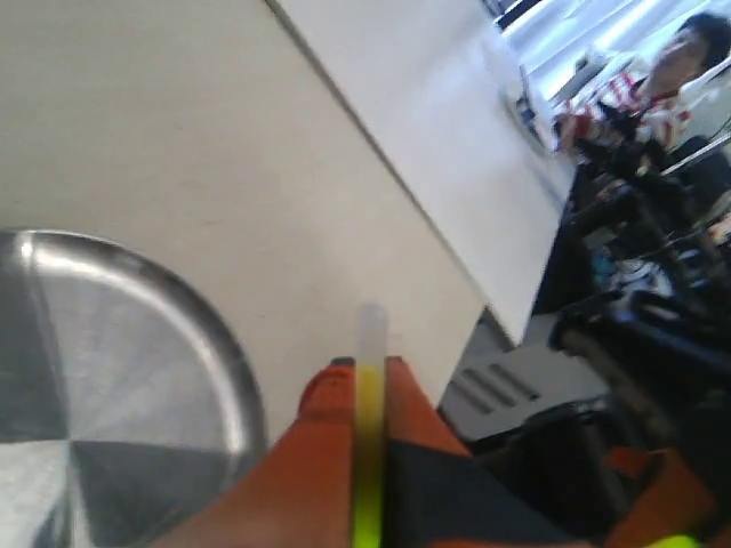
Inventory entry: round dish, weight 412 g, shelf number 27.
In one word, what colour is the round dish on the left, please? Silver
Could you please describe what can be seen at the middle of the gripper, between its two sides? A narrow yellow strip with a grey tip
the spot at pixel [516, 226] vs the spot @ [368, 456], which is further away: The spot at pixel [516, 226].
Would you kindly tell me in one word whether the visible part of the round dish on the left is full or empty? Empty
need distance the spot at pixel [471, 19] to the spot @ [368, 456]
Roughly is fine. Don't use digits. One hundred seventy-five centimetres.
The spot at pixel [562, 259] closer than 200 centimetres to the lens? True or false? True.
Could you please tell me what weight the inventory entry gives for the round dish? The inventory entry gives a weight of 412 g for the round dish.
